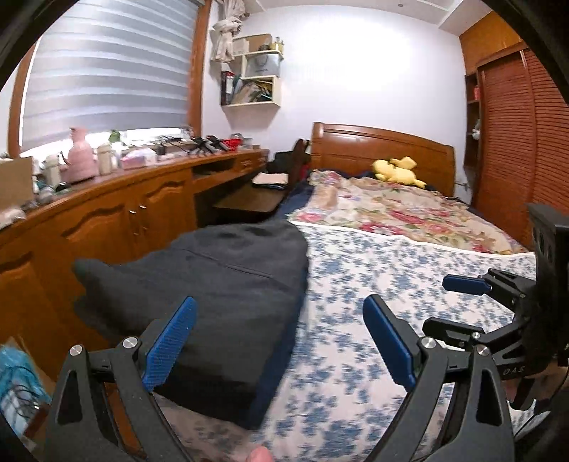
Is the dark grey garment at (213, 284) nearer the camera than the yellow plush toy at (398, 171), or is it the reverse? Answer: the dark grey garment
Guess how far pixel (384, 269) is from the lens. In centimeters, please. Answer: 54 centimeters
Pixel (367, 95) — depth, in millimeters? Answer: 1541 millimeters
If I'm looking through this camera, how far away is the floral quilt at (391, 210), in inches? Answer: 43 inches
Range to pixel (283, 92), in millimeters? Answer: 1707 millimeters
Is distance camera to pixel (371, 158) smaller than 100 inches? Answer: yes
